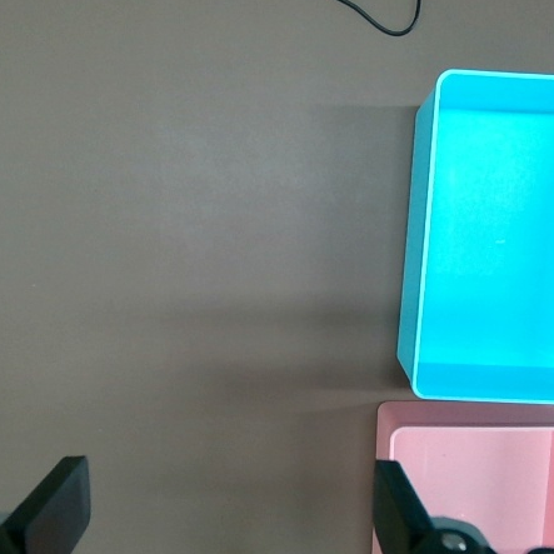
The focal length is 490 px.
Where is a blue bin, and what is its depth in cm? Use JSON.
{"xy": [535, 230], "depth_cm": 56.7}
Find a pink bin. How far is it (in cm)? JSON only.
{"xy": [524, 472], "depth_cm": 60.4}
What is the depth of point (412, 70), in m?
0.544
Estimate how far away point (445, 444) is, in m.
0.600
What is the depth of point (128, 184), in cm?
56.5
